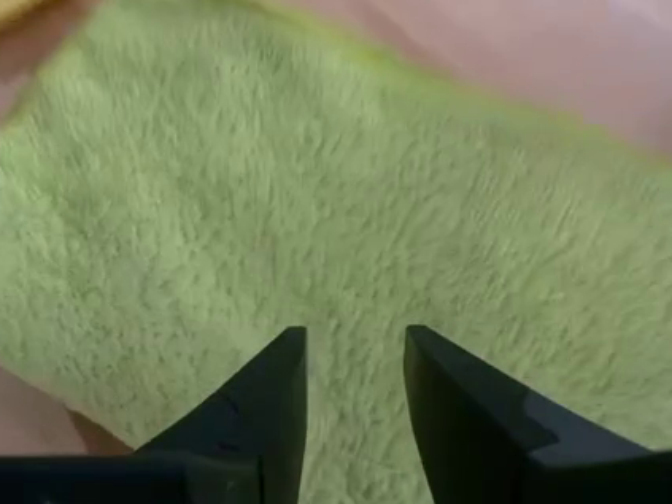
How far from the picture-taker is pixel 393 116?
0.169m

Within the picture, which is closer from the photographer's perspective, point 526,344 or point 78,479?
point 78,479

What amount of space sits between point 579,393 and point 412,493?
0.050 meters

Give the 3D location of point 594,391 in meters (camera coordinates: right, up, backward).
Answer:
(0.066, -0.036, -0.135)

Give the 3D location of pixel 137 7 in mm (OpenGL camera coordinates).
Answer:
(-75, 93, -192)

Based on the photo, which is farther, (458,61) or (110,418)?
(458,61)

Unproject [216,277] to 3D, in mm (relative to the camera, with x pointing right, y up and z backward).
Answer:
(-36, -8, -152)

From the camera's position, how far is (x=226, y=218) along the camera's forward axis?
0.158 meters

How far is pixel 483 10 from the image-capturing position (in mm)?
183

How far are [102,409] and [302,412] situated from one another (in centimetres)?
7.5

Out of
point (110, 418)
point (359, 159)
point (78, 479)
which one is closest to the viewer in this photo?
point (78, 479)

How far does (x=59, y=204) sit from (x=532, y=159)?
15.0cm

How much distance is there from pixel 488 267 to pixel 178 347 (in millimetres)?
91

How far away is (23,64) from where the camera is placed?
18.6 centimetres

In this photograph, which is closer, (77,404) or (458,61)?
(77,404)

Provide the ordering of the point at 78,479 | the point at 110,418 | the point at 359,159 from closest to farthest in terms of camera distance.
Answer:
the point at 78,479 < the point at 110,418 < the point at 359,159

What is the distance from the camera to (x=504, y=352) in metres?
0.140

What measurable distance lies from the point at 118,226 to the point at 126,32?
0.260ft

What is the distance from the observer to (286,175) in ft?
0.534

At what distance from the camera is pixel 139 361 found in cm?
14.2

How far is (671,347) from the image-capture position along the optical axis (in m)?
0.138

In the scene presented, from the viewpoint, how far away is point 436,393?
0.279 ft
